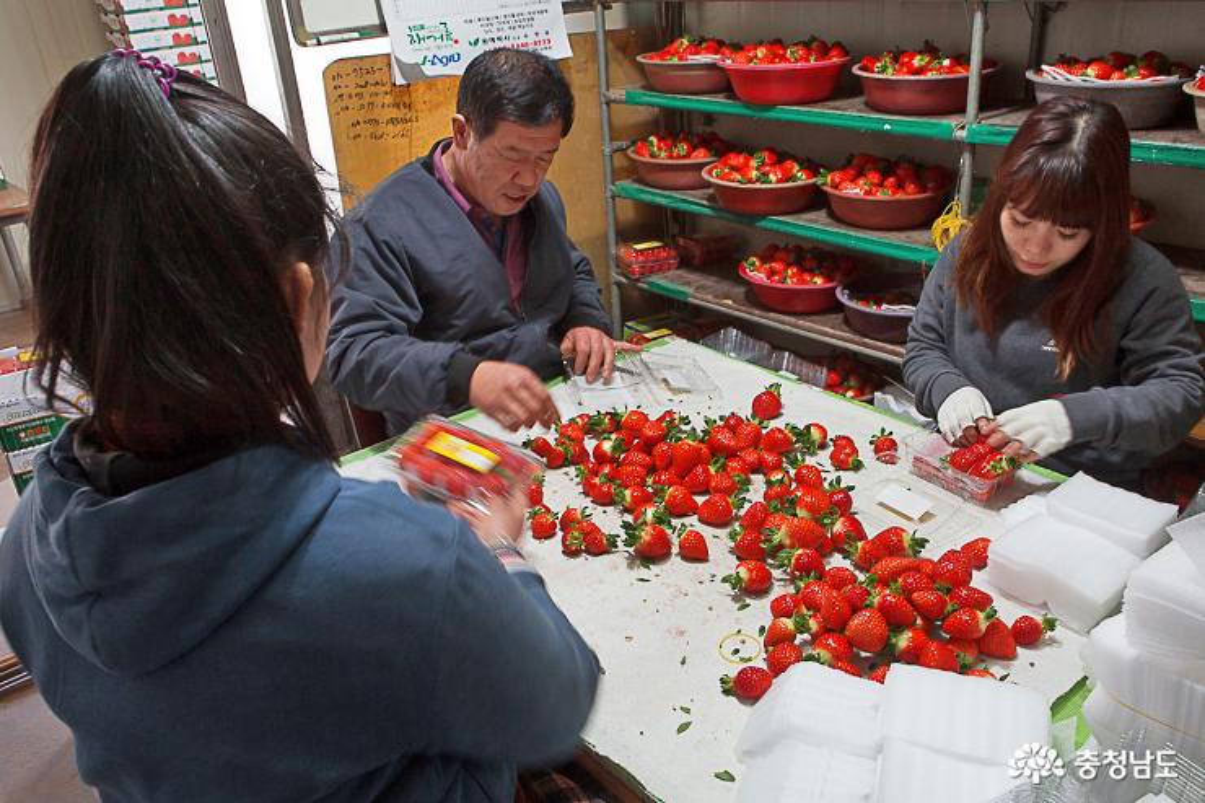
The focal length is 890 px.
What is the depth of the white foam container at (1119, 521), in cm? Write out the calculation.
Endpoints: (1047, 494), (1169, 537)
Real size ≈ 21.9 cm
Size in the image = √((1169 - 1047)² + (537 - 494)²) = 129 px
Depth = focal length · real size / size in the image = 890 · 21.9 / 129 = 151.1 cm
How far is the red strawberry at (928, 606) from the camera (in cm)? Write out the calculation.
Endpoints: (910, 603), (949, 603)
Real size ≈ 6.1 cm
Size in the image = 949 - 910 = 39 px
Depth = focal length · real size / size in the image = 890 · 6.1 / 39 = 139.2 cm
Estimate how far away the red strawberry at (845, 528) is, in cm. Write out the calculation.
Endpoints: (829, 534), (866, 534)
Real size ≈ 6.8 cm
Size in the image = 866 - 829 = 37 px
Depth = focal length · real size / size in the image = 890 · 6.8 / 37 = 163.6 cm
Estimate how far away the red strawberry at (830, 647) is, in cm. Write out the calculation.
Endpoints: (811, 648), (852, 648)
Real size ≈ 6.3 cm
Size in the image = 852 - 811 = 41 px
Depth = focal length · real size / size in the image = 890 · 6.3 / 41 = 136.8 cm
